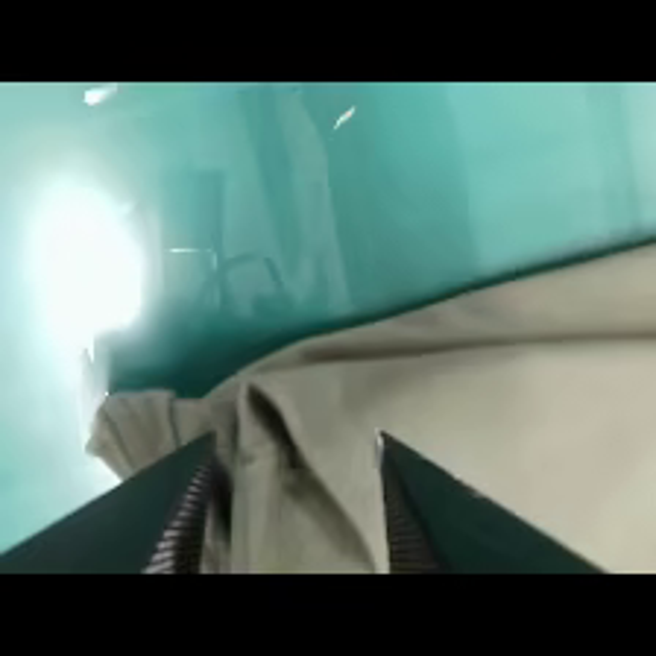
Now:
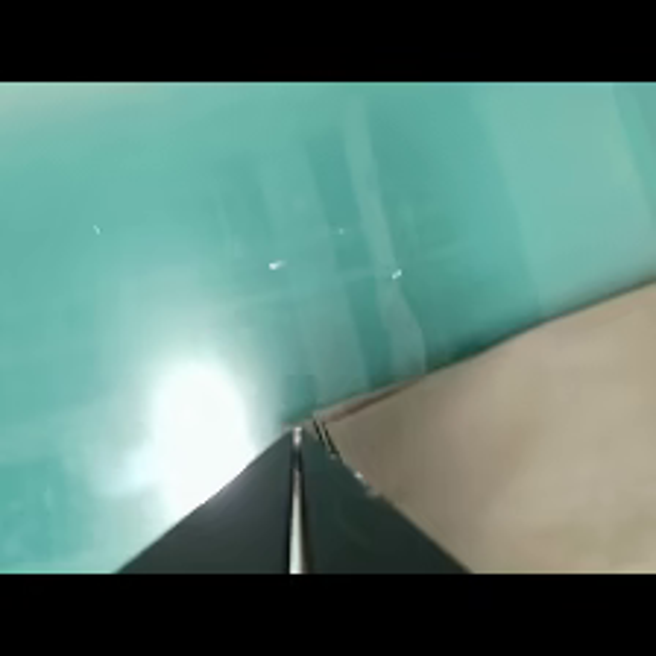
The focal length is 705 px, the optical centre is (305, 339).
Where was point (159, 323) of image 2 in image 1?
out of view
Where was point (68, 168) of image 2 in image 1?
out of view
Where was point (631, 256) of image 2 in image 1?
out of view
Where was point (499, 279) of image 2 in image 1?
[522, 141]
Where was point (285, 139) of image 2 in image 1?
out of view
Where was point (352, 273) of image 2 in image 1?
[259, 124]
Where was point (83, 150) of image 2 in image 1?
out of view
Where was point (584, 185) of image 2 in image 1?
out of view
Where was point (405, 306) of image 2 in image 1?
[355, 187]
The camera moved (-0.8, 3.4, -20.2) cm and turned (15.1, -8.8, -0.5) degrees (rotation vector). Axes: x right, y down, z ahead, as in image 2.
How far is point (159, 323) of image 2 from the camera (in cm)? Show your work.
Same point in image 1: out of view, so can't triangulate
Depth ≈ 44.2 cm
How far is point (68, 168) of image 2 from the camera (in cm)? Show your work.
Same point in image 1: out of view, so can't triangulate
Depth ≈ 45.0 cm
